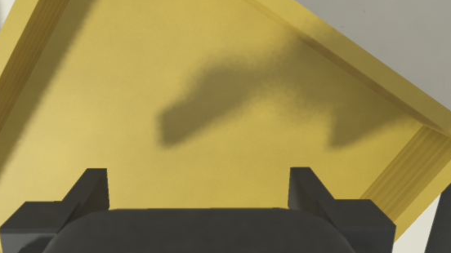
Would the tray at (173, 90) remain out ahead of the end effector after it moves 4.3 centimetres forward?
Answer:
No
How would you describe where the spot at (70, 6) is, relative to the fingers, on all three gripper axes?
Answer:
6.1 centimetres left; 8.0 centimetres up; 2.6 centimetres forward
How should I move — left/right, up/down — so the gripper aims at the tray?
Answer:
1.3 centimetres left; 3.8 centimetres up
Shift needed to aim at the spot at (114, 73), excluding any forward motion?
Answer:
4.2 centimetres left; 4.7 centimetres up
For this image, determine the depth of the spot at (114, 73).
Answer:
About 14.6 centimetres
